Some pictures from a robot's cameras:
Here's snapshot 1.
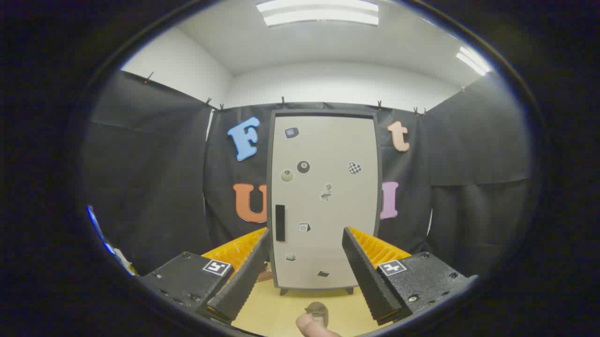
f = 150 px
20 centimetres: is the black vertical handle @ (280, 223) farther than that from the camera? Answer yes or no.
Yes.
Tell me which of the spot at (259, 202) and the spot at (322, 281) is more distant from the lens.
The spot at (259, 202).
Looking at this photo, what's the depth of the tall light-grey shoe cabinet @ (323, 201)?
47.5 centimetres.
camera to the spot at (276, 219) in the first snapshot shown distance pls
47.6 centimetres.
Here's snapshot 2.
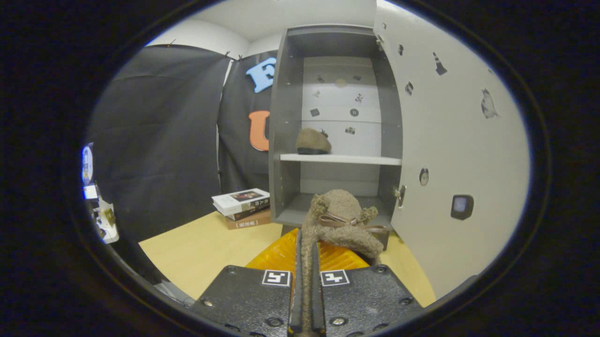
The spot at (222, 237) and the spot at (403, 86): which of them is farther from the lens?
The spot at (222, 237).
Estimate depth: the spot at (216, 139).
96.3 centimetres.
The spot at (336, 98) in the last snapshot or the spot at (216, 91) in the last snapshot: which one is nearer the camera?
The spot at (336, 98) in the last snapshot.
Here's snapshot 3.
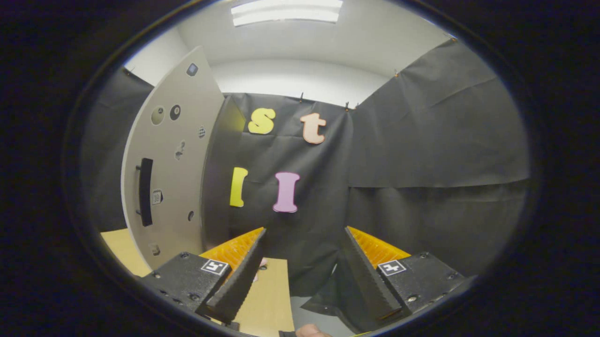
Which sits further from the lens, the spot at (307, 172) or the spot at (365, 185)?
The spot at (307, 172).
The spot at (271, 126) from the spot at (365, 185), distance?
79.5 centimetres.
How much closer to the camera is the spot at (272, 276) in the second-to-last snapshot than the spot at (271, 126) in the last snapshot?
98.9 centimetres.
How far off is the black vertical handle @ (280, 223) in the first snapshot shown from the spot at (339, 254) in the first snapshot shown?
24.4 centimetres.
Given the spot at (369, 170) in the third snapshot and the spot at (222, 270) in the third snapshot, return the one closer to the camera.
The spot at (222, 270) in the third snapshot.
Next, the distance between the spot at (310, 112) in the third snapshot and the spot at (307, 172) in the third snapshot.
54.5 centimetres.
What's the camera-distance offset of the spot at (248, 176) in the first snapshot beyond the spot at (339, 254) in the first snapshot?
69.4 centimetres.
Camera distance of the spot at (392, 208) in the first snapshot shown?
108.8 centimetres.
